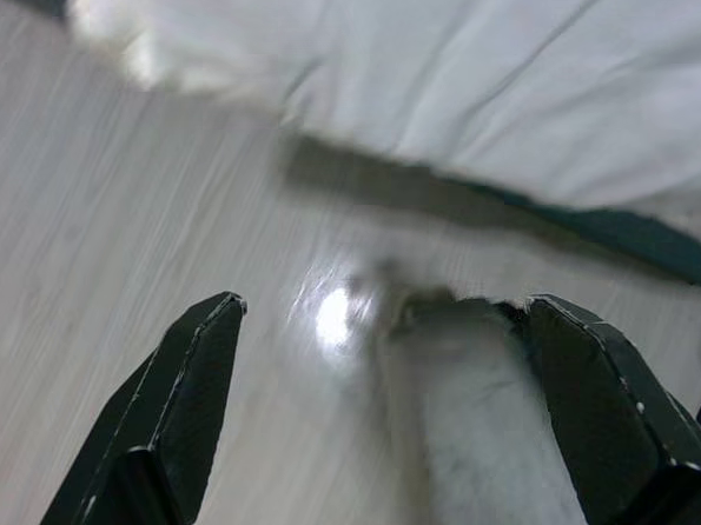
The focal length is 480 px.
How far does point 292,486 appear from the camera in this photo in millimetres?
525

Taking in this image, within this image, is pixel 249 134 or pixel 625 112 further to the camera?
pixel 249 134

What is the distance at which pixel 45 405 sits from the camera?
539mm

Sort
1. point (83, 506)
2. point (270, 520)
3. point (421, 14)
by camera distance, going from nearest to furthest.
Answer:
point (83, 506) → point (421, 14) → point (270, 520)

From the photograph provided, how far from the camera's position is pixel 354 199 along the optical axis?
54.3cm

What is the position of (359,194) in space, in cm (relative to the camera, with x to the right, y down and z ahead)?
(1.1, -7.7, 54.4)

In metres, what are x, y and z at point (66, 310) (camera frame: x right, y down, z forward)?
(-0.321, 0.054, 0.547)

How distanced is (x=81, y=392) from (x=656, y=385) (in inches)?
23.32

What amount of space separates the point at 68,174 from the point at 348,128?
490 mm

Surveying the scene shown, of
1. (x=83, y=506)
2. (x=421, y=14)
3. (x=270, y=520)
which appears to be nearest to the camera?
(x=83, y=506)

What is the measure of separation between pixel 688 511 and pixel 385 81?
0.16m

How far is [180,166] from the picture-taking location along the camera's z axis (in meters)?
0.56

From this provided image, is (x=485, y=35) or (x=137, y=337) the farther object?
(x=137, y=337)

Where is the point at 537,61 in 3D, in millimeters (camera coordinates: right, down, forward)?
(67, -72, 170)

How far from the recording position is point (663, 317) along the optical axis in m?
0.53

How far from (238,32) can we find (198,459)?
0.14 meters

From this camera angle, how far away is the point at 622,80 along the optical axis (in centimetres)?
17.0

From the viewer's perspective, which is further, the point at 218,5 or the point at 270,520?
the point at 270,520

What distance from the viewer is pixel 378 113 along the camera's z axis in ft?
0.63

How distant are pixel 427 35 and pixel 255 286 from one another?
0.41 metres

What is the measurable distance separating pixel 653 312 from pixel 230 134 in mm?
518

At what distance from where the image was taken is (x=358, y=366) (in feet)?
1.74

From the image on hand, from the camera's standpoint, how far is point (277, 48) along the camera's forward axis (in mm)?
173
